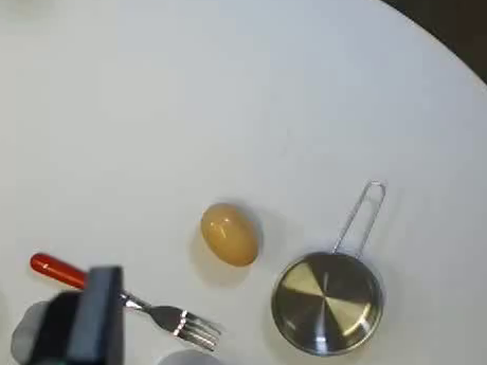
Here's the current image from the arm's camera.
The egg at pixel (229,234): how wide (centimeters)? It measures about 6.1 centimeters.
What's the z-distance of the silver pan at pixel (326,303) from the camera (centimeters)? I'd estimate 69.8 centimeters.
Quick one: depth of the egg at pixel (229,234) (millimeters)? Approximately 675 millimeters.
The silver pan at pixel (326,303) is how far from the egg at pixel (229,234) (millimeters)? ~111 millimeters
